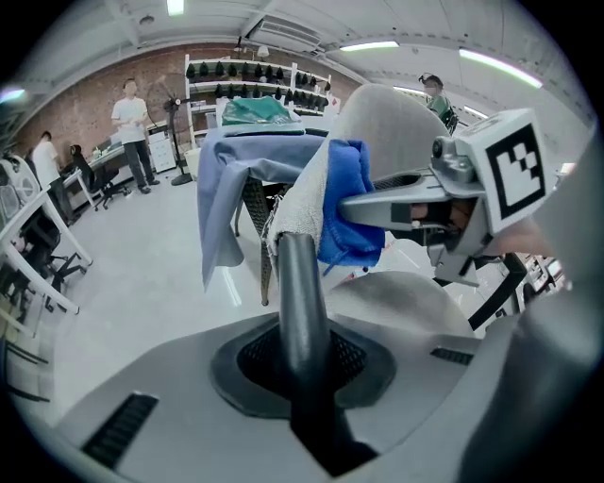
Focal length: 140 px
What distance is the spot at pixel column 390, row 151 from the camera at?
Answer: About 21.0 cm.
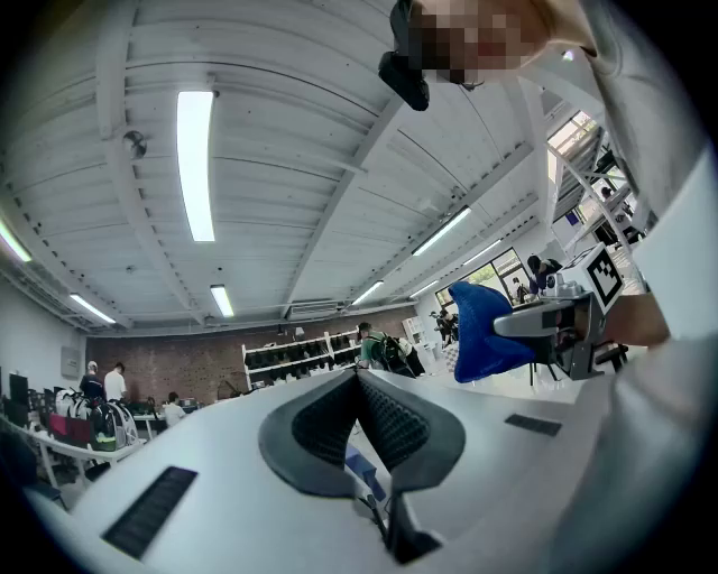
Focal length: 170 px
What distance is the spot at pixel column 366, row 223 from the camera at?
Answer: About 238.7 cm.
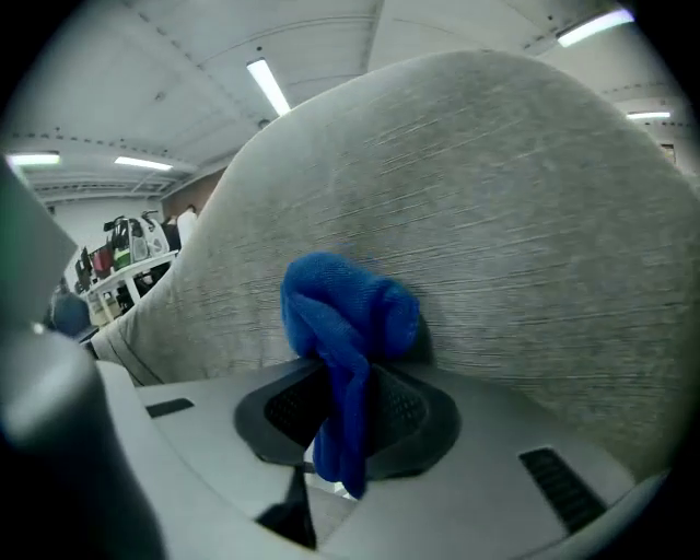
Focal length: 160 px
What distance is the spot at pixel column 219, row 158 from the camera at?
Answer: About 292.2 cm.
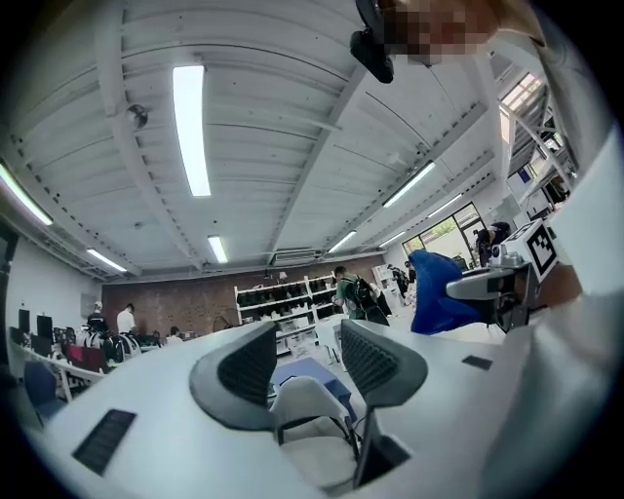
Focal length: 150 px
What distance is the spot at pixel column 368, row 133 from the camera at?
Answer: About 151.2 cm.
